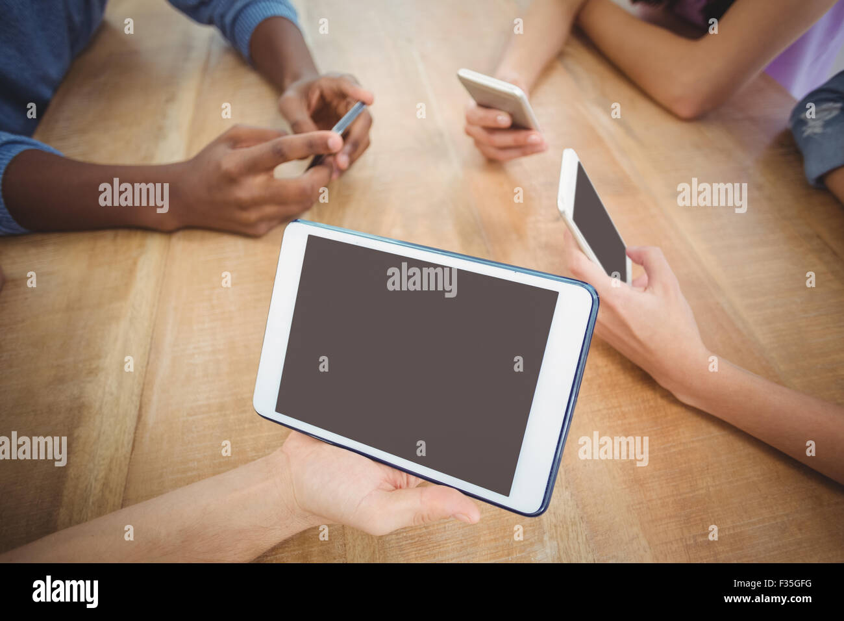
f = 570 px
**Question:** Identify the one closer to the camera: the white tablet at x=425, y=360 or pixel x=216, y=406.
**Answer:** white tablet at x=425, y=360

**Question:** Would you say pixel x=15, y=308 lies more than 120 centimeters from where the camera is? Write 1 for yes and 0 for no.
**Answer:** 0

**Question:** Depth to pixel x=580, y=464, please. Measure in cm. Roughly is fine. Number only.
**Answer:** 42

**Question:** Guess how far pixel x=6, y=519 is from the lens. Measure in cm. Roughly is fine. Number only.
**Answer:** 41

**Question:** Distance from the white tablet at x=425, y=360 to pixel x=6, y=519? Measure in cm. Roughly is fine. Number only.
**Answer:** 32

